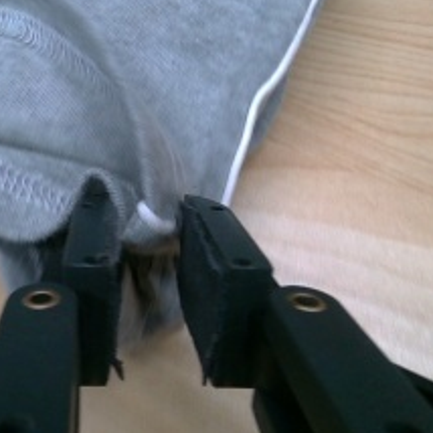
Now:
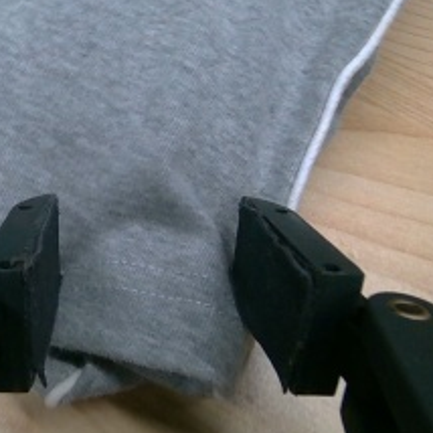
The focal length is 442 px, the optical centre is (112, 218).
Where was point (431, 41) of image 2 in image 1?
[334, 75]
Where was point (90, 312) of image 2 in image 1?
hidden
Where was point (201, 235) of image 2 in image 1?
hidden
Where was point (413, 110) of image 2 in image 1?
[312, 143]
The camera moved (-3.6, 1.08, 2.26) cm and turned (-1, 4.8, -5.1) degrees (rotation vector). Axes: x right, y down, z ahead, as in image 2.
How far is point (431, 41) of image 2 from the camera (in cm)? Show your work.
Same point in image 1: (334, 75)
Lens distortion: small
With the camera's turn undone = (334, 75) rotated by (1, -4.8, 5.1) degrees = (302, 90)
Parallax in x = 302 - 431 = -129 px
Pixels from centre = 302 - 112 = 190 px
Depth = (focal length · move right - pixels from centre · move ahead) / parallax = (442 · (-3.6) - 190 · 2.26) / (-129) = (-1591.2 - 429.4) / (-129) = -2020.6 / (-129) = 15.7 cm
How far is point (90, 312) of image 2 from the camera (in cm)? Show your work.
Same point in image 1: hidden, so can't triangulate
Depth ≈ 9.2 cm
